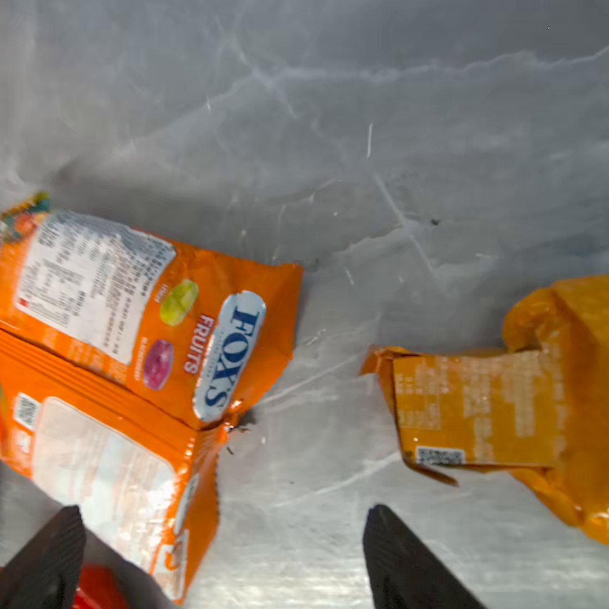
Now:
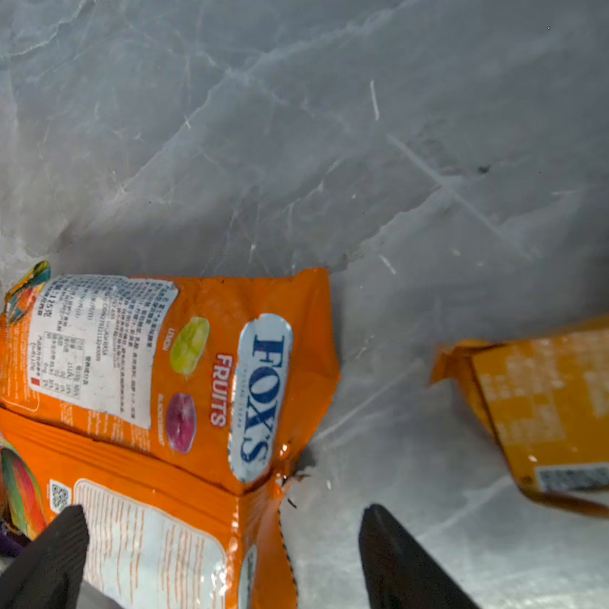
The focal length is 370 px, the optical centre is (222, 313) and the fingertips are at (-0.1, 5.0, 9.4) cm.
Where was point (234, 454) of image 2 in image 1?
[199, 398]
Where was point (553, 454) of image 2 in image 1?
[430, 438]
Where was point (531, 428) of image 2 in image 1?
[421, 418]
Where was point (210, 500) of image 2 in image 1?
[170, 431]
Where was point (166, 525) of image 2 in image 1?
[127, 447]
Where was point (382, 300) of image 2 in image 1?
[338, 302]
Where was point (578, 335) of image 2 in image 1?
[466, 359]
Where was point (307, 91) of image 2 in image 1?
[318, 114]
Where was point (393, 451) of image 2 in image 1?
[319, 422]
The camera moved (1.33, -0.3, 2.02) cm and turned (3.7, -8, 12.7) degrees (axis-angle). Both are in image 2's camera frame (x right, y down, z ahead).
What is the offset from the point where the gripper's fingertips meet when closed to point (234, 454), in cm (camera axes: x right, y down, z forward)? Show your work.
Match in image 1: (199, 398)
Lens distortion: small
With the camera's turn undone = (199, 398) rotated by (-3.7, 8, -12.7) degrees = (273, 421)
Disparity in x = 273 - 234 = 39 px
Pixels from centre = 273 - 222 = 51 px
Depth = (focal length * move right - pixels from centre * move ahead) / disparity = (370 * 1.33 - 51 * 2.02) / 39 = (492.1 - 103.02) / 39 = 389.08 / 39 = 10.0 cm
Right of the camera ≈ 0.3 cm
Down from the camera ≈ 3.6 cm
Offset = (right, down, depth) - fingertips = (0.3, 3.6, 10.0) - (-0.1, 5.0, 9.4) = (0.4, -1.4, 0.6) cm
Would the fingertips close on that exact spot? maybe
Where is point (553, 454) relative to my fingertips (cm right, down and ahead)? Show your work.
Match in image 1: (430, 438)
Lens distortion: small
With the camera's turn undone = (430, 438) rotated by (-3.7, 8, -12.7) degrees = (539, 418)
Disparity in y = 418 - 454 = -36 px
Pixels from centre = 418 - 313 = 105 px
Depth = (focal length * move down - pixels from centre * move ahead) / disparity = (370 * (-0.3) - 105 * 2.02) / (-36) = (-111 - 212.1) / (-36) = -323.1 / (-36) = 9.0 cm
Right of the camera ≈ 8.1 cm
Down from the camera ≈ 3.2 cm
Offset = (right, down, depth) - fingertips = (8.1, 3.2, 9.0) - (-0.1, 5.0, 9.4) = (8.2, -1.8, -0.4) cm
Would the fingertips close on that exact spot? no
